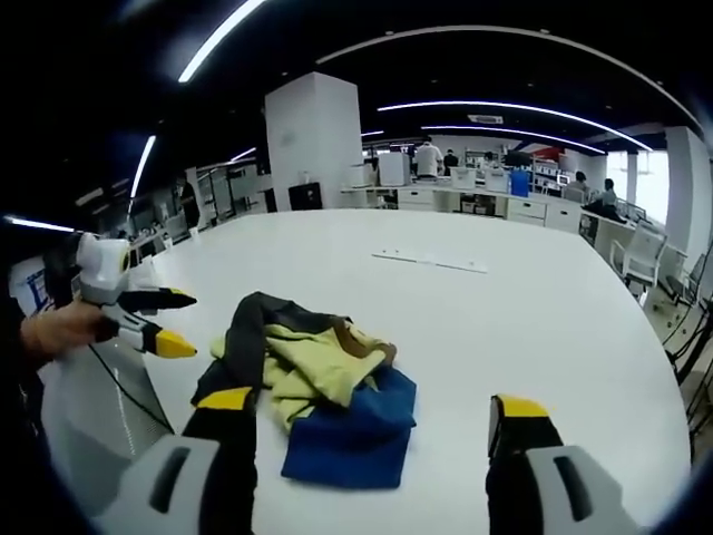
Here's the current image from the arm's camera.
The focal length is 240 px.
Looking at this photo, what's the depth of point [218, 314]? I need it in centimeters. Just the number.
41.2
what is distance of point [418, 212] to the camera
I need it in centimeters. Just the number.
108.9
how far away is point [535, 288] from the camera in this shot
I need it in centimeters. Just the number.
40.1
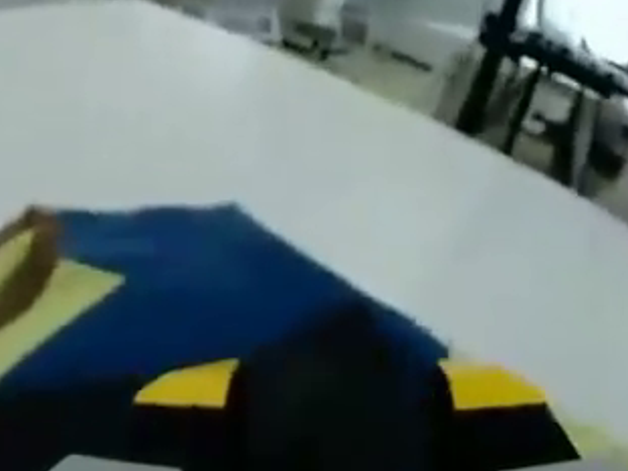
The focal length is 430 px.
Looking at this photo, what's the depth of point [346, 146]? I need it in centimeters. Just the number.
36.6
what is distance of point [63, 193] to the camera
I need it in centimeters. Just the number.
22.7
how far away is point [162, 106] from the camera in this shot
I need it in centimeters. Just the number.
35.9
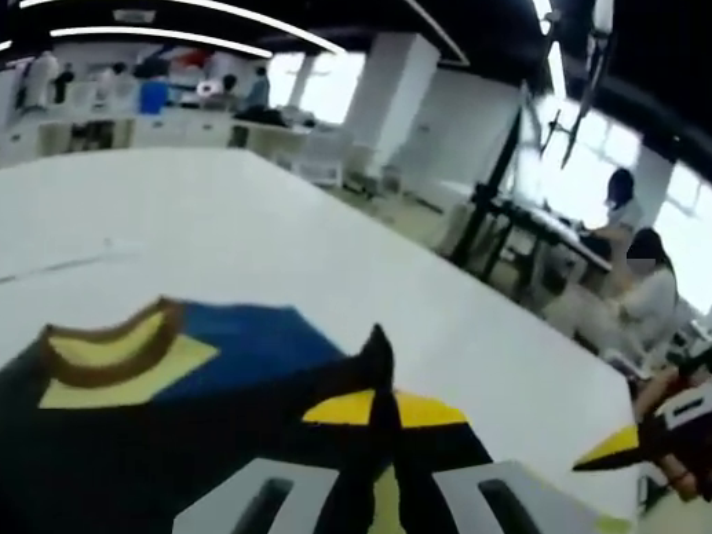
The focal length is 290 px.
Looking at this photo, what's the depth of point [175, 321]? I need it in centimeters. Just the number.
19.6
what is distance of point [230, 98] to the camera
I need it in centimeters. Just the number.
317.0
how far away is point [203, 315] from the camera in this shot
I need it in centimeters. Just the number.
21.6
